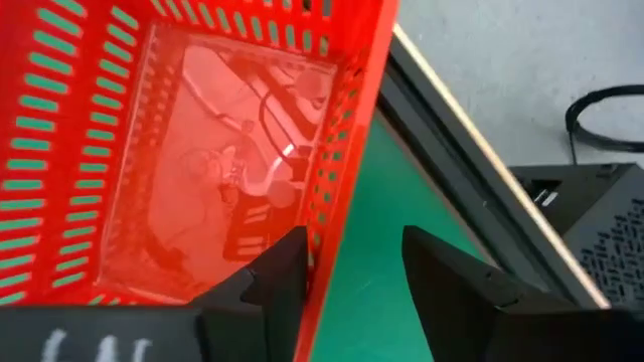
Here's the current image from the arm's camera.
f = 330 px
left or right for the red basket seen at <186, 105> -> left
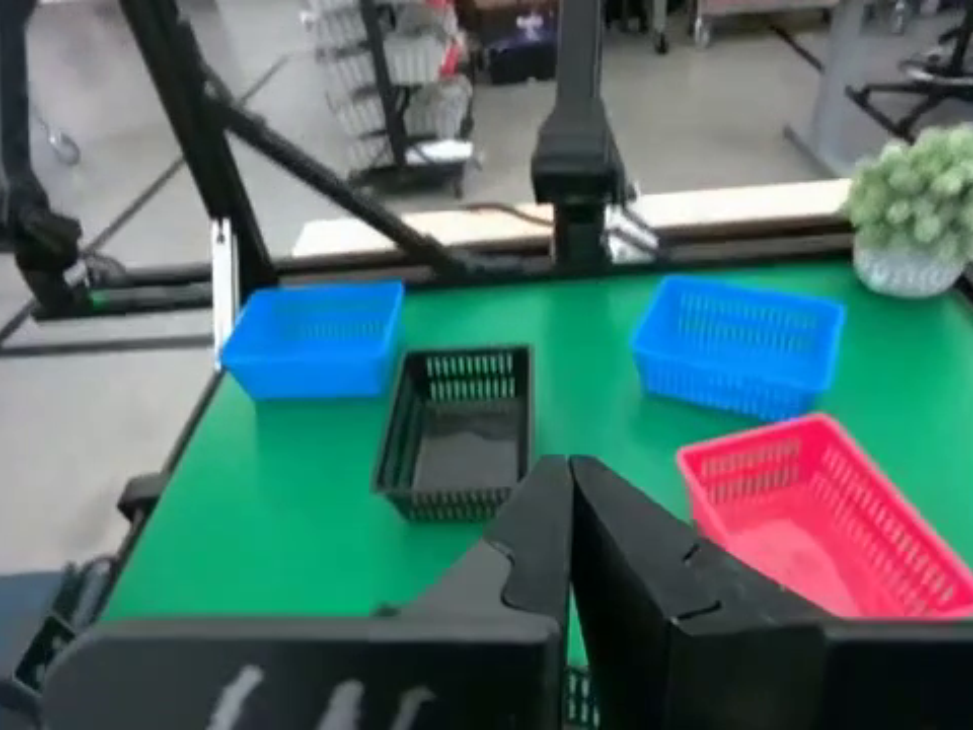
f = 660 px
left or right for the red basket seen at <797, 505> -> right
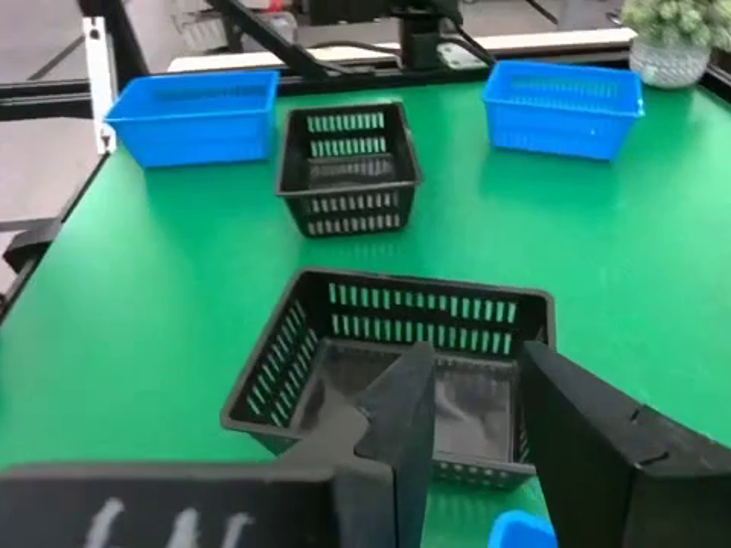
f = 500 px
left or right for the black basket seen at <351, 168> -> left
